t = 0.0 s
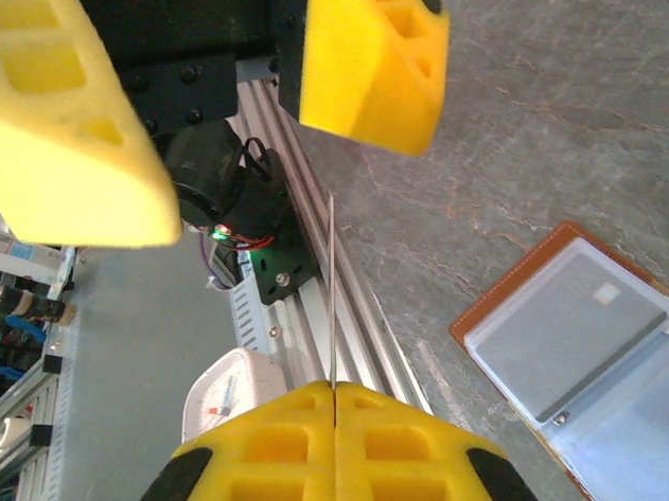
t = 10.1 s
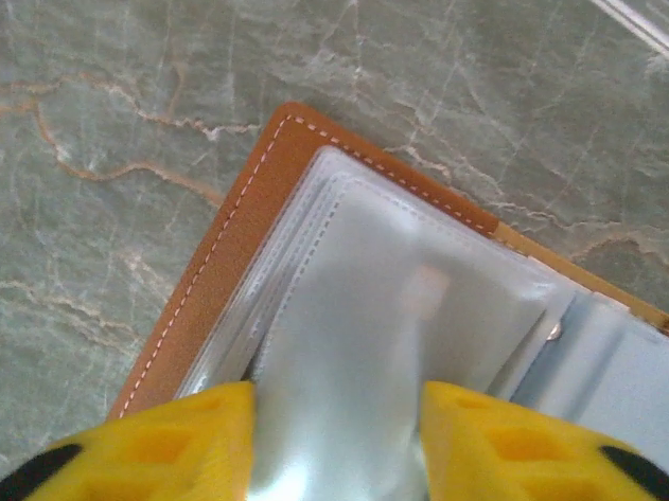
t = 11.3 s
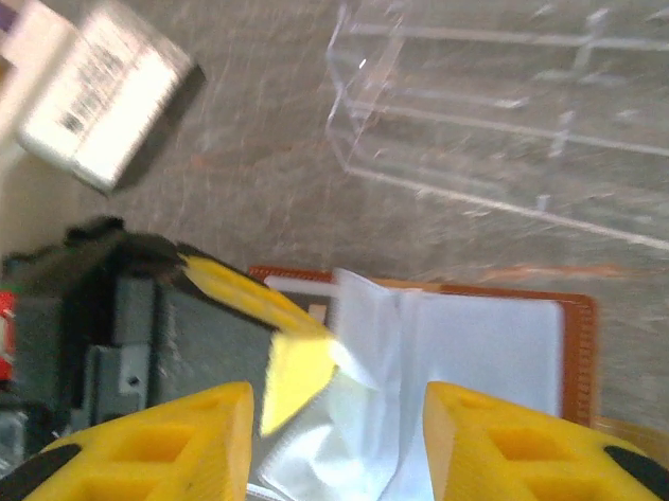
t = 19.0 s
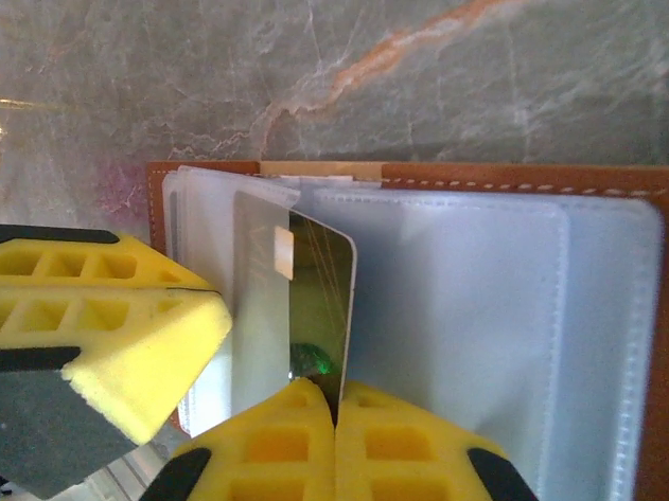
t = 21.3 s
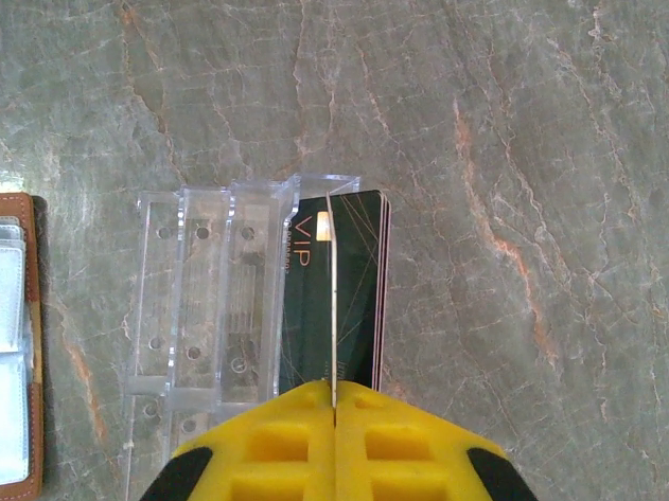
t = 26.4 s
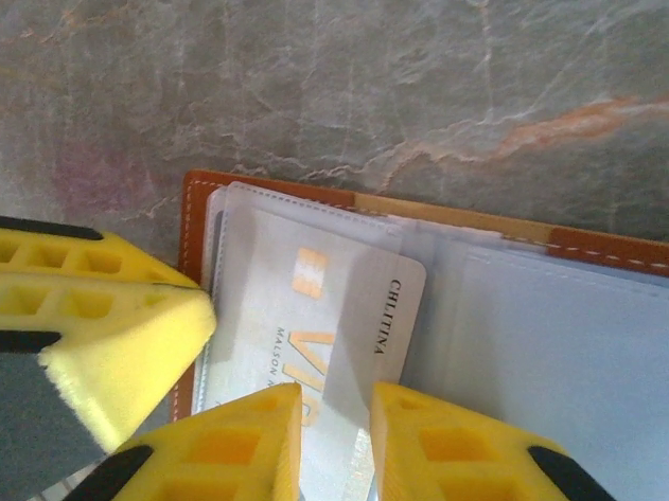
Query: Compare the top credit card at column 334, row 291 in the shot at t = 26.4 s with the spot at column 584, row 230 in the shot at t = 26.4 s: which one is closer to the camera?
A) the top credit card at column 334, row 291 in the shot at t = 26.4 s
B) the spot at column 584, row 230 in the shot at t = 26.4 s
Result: B
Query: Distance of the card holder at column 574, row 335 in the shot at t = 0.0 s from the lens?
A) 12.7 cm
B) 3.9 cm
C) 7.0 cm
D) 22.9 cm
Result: D
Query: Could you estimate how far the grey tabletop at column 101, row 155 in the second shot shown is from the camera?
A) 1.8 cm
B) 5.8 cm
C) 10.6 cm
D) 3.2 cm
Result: C
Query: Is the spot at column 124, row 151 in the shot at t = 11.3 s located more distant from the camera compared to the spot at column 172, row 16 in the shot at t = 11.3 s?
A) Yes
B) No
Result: B
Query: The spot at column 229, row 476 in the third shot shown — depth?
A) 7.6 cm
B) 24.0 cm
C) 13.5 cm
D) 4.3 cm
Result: A
